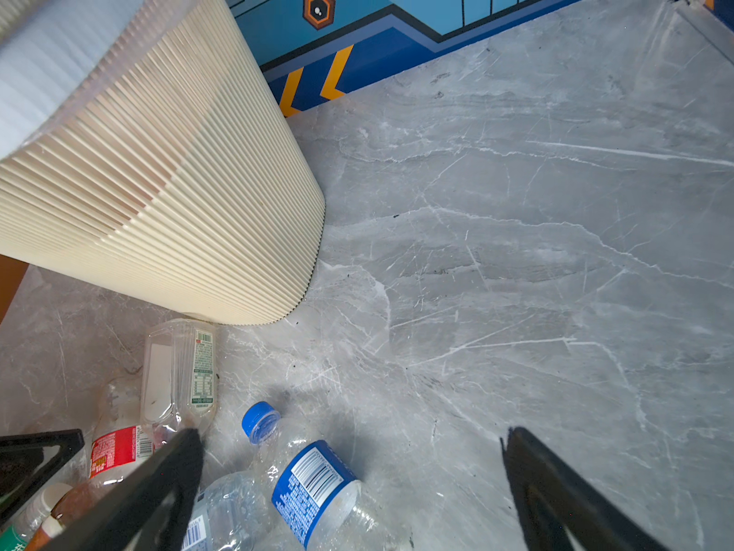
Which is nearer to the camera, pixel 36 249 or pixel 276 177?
pixel 36 249

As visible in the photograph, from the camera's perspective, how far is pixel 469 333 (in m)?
0.29

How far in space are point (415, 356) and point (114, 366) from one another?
1.355 ft

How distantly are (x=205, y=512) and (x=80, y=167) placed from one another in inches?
9.69

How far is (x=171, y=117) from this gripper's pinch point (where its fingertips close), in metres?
0.19

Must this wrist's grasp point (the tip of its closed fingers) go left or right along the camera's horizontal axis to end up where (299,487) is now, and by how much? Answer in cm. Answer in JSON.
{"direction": "left", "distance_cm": 4.4}

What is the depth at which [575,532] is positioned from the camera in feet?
0.23

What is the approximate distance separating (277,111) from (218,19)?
8.7cm

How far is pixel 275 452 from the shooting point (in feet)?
0.88

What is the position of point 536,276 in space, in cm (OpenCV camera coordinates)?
(15.5, 0.0, 29.2)

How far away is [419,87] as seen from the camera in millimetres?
446

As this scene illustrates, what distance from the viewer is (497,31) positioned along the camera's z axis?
453mm

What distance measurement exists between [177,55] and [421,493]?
1.098ft

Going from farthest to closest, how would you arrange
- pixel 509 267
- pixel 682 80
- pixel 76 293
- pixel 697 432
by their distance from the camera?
pixel 76 293 > pixel 682 80 > pixel 509 267 > pixel 697 432

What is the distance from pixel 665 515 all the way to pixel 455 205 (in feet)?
0.90

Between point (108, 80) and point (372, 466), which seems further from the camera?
point (372, 466)

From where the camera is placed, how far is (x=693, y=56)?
1.091 feet

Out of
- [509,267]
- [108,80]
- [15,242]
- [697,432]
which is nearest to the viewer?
[108,80]

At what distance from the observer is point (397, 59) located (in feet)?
1.56

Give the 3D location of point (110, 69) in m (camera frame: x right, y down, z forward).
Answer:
(-0.127, -0.095, 0.144)

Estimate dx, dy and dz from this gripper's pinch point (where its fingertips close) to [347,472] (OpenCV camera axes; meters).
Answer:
(-0.010, 0.093, 0.145)

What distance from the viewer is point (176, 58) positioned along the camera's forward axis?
6.94 inches

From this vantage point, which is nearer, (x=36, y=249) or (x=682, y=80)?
(x=36, y=249)

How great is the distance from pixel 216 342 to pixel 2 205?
236 mm

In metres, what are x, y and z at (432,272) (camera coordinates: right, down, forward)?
(0.067, -0.004, 0.324)

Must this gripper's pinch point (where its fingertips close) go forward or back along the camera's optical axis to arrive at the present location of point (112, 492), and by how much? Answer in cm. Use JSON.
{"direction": "back", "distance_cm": 2.7}

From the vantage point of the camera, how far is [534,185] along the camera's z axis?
32.9 centimetres
